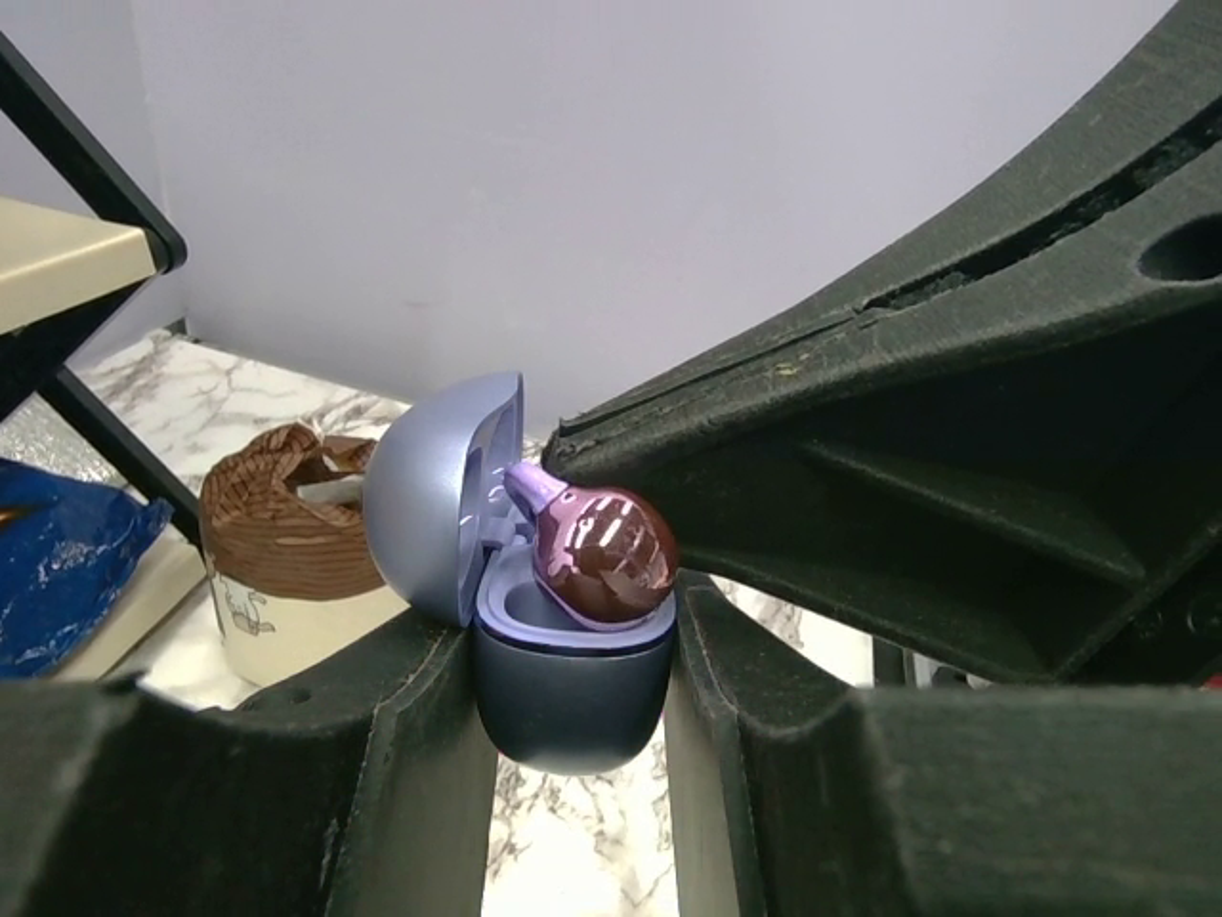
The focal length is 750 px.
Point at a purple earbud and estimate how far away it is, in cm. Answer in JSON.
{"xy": [604, 545], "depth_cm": 9.1}
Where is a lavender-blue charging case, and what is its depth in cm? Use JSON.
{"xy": [569, 696], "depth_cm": 7.7}
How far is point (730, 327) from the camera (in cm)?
63.8
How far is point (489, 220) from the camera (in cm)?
64.2
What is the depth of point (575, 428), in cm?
10.6
